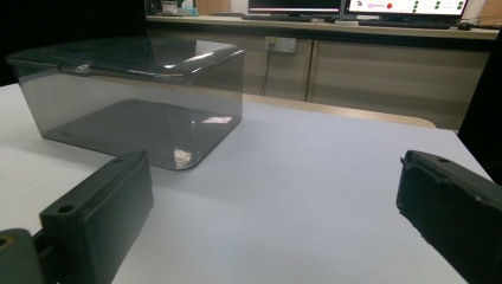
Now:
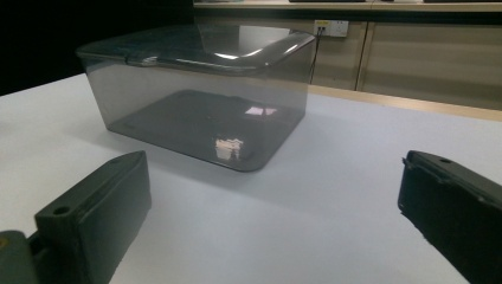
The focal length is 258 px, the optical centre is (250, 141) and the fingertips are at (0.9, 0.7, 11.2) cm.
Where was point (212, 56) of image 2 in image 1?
[142, 64]
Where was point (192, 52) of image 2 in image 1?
[124, 61]
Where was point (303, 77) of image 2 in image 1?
[237, 86]
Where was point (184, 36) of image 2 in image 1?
[121, 46]
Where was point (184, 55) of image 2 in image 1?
[116, 63]
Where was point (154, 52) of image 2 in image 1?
[87, 60]
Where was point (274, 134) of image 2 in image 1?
[207, 136]
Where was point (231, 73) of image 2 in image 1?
[160, 80]
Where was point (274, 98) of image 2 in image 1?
[205, 105]
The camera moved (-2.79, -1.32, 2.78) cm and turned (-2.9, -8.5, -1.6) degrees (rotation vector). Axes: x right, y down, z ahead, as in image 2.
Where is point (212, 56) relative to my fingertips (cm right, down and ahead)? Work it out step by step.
Same point in image 1: (142, 64)
Lens distortion: small
Without the rotation = (142, 64) rotated by (2.9, 8.5, 1.6) degrees = (186, 51)
Disparity in x = 186 − 212 = -26 px
Pixels from centre = 186 − 250 = -64 px
Depth = (focal length × move right − pixels from centre × move ahead) / disparity = (258 × (-2.79) − (-64) × 2.78) / (-26) = (-719.82 − (-177.92)) / (-26) = -541.9 / (-26) = 20.8 cm
Right of the camera = (x − centre x) × depth / focal length = (212 − 250) × 20.8 / 258 = -3.1 cm
Down from the camera = (y − centre y) × depth / focal length = (56 − 141) × 20.8 / 258 = -6.9 cm
Offset = (right, down, depth) − fingertips = (-3.1, -6.9, 20.8) − (0.9, 0.7, 11.2) = (-4.0, -7.6, 9.6) cm
Would the fingertips close on that exact spot? no
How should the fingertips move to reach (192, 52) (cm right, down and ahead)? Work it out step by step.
Same point in image 1: (124, 61)
Lens distortion: small
Without the rotation = (124, 61) rotated by (2.9, 8.5, 1.6) degrees = (169, 49)
Disparity in x = 169 − 192 = -23 px
Pixels from centre = 169 − 250 = -81 px
Depth = (focal length × move right − pixels from centre × move ahead) / disparity = (258 × (-2.79) − (-81) × 2.78) / (-23) = (-719.82 − (-225.18)) / (-23) = -494.64 / (-23) = 21.5 cm
Right of the camera = (x − centre x) × depth / focal length = (192 − 250) × 21.5 / 258 = -4.8 cm
Down from the camera = (y − centre y) × depth / focal length = (52 − 141) × 21.5 / 258 = -7.4 cm
Offset = (right, down, depth) − fingertips = (-4.8, -7.4, 21.5) − (0.9, 0.7, 11.2) = (-5.7, -8.1, 10.3) cm
Would the fingertips close on that exact spot? no
